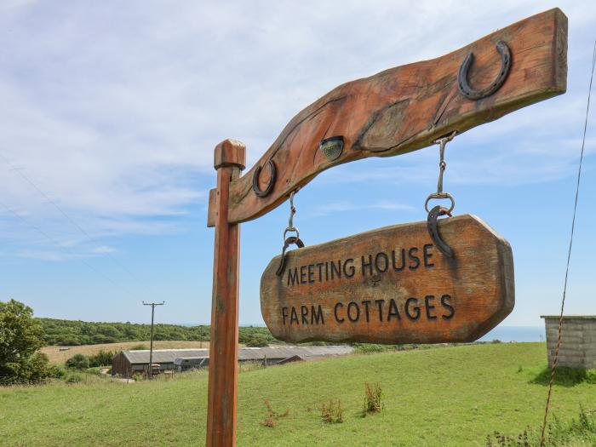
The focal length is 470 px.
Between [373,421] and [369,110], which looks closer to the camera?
[369,110]

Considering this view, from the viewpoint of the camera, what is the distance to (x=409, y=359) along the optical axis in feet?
63.4

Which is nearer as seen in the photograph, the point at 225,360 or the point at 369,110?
the point at 369,110

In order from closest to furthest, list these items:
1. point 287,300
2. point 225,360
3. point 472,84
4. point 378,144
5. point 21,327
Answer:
point 472,84
point 378,144
point 287,300
point 225,360
point 21,327

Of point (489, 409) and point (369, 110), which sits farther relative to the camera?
point (489, 409)

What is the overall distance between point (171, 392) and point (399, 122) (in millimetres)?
16704

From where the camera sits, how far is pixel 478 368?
1675 centimetres

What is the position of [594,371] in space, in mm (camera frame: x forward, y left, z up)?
(13828, -8669, -4328)

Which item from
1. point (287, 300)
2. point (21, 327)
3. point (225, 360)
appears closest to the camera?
point (287, 300)

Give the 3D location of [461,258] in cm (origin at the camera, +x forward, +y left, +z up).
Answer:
(203, -70, -15)

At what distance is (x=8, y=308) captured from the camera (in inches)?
1401

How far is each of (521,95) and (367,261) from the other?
105 cm

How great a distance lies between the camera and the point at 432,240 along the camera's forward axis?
7.04ft

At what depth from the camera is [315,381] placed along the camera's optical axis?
655 inches

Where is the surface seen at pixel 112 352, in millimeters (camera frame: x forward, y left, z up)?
(58219, 22778, -15814)

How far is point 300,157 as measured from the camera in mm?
3088

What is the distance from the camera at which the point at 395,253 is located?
2301mm

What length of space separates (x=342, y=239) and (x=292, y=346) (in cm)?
4991

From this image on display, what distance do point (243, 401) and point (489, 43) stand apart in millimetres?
14348

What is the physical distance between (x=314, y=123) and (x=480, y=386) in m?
13.4

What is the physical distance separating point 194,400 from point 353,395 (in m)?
5.09

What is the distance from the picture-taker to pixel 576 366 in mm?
14078

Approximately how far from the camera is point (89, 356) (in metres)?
56.3
